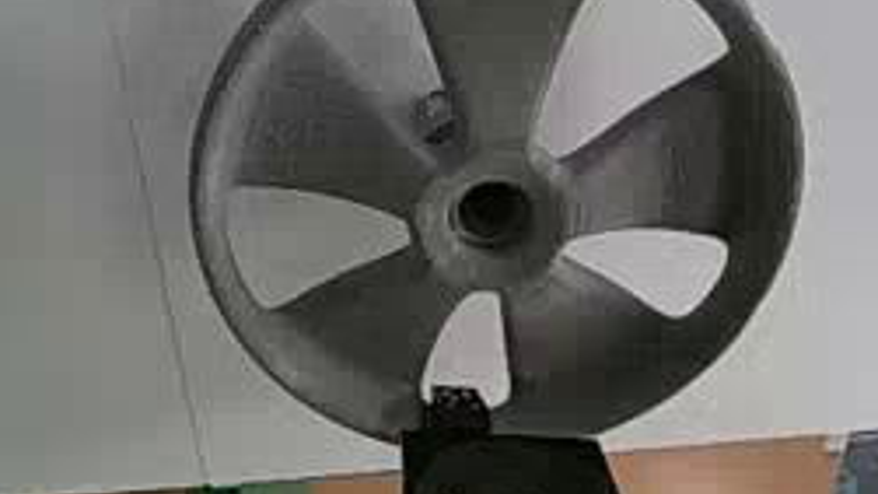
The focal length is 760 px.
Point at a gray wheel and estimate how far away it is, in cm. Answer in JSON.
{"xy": [690, 166], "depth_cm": 36.7}
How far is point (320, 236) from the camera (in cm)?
50.1
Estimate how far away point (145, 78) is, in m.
0.449
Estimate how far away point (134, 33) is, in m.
0.437
